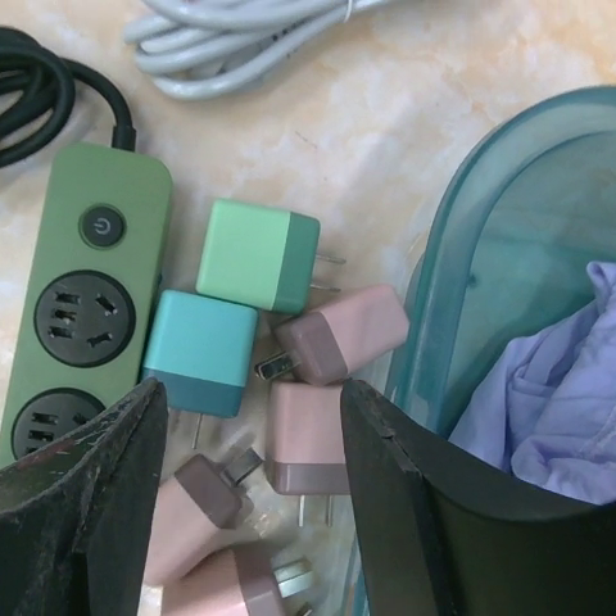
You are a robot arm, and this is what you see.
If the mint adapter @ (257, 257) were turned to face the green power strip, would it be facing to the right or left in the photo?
left
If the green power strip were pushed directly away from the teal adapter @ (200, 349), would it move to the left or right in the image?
left
